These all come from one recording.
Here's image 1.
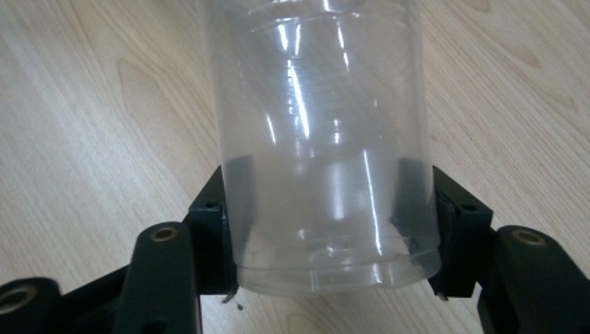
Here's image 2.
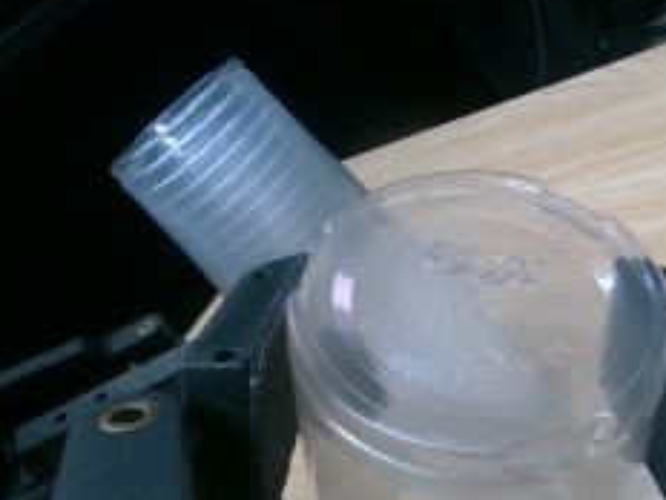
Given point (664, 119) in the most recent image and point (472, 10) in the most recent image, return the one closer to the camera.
point (664, 119) in the most recent image

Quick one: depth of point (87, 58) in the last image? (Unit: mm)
1200

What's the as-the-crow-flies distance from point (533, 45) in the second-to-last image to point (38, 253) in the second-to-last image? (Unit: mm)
326

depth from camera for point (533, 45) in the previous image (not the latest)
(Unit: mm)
205

